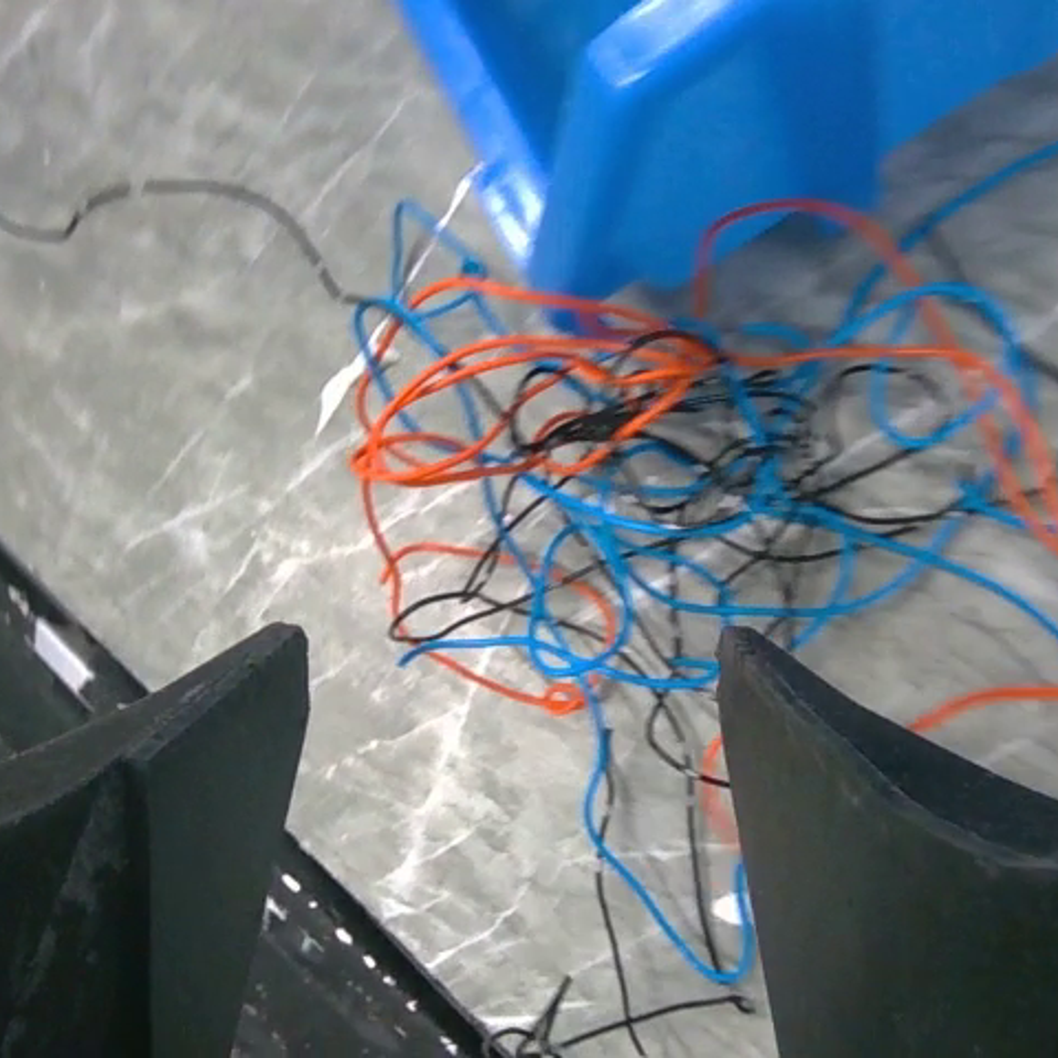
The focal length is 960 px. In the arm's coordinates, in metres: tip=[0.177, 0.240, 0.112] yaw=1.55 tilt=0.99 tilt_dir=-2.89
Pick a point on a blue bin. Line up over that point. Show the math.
Blue bin: at (660, 111)
Going straight down, the gripper lands at: (674, 623)
Error right in the picture: about 0.026 m
Error up in the picture: about 0.079 m
Picture right, in the arm's axes = (cos(yaw), sin(yaw)) = (cos(1.55), sin(1.55)) = (0.021, 1.000)
Picture up, in the arm's axes = (-sin(yaw), cos(yaw)) = (-1.000, 0.021)
Move = error right * picture right + error up * picture up = 0.026 * (0.021, 1.000) + 0.079 * (-1.000, 0.021) = (-0.078, 0.028) m
New position = tip + move = (0.177, 0.240) + (-0.078, 0.028) = (0.099, 0.268) m
Distance to move = sqrt((-0.078)^2 + 0.028^2) = 0.083 m
Lined up already (within 0.02 m)? 0.083 >= 0.02, so no
